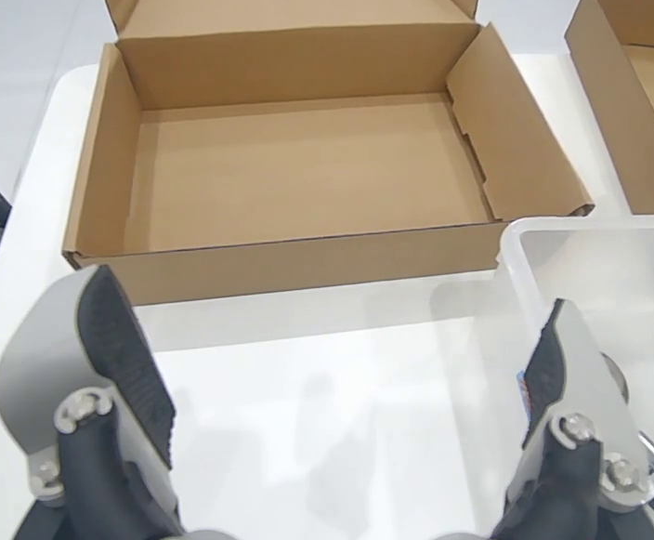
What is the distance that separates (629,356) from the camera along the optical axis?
1.012ft

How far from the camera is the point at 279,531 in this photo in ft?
0.794

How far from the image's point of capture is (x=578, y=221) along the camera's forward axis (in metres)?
0.245

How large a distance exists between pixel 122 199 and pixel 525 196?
0.296 metres

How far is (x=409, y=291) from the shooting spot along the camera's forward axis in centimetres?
32.3

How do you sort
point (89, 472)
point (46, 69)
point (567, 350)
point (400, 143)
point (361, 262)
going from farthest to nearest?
point (46, 69) > point (400, 143) > point (361, 262) > point (567, 350) > point (89, 472)

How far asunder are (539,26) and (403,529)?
1.665 m

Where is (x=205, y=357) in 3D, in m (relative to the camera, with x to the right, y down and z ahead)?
(-0.080, 0.058, 0.290)

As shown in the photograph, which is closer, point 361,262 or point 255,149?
point 361,262

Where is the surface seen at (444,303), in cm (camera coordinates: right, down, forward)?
(8.4, 2.4, 32.0)

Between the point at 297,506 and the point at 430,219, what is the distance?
0.748 ft

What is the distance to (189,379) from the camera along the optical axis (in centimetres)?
28.2

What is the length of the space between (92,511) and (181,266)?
0.672 feet

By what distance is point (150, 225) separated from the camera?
1.098 feet

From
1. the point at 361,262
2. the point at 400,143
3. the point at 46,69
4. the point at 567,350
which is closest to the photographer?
the point at 567,350

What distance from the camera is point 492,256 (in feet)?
1.045

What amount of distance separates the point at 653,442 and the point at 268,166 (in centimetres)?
33.6

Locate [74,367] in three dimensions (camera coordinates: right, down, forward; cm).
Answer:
(-5.0, 1.9, 8.5)

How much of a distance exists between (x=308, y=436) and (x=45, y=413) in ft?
0.667

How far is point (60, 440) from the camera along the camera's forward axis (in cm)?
7.9

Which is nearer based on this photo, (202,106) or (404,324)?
(404,324)

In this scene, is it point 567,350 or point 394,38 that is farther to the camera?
point 394,38

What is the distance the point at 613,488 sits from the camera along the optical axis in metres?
0.079
